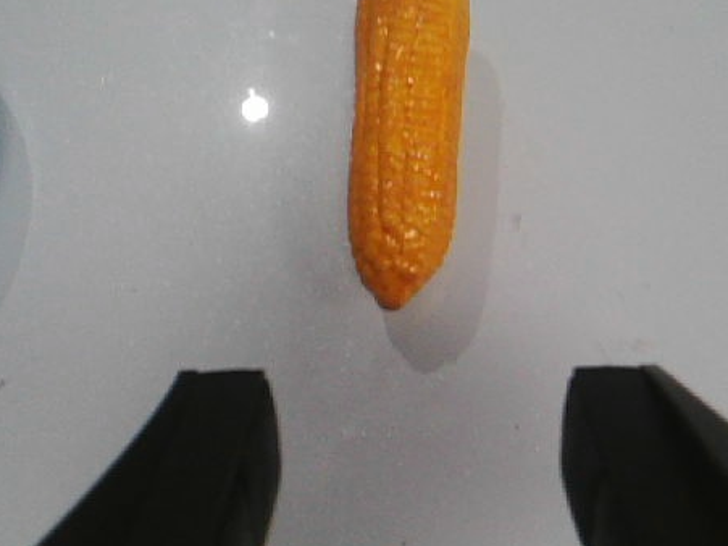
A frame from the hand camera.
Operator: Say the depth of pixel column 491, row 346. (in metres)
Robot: 0.284
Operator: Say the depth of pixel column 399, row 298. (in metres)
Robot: 0.271
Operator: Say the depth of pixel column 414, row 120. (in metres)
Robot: 0.265
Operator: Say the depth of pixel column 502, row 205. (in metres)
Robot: 0.300
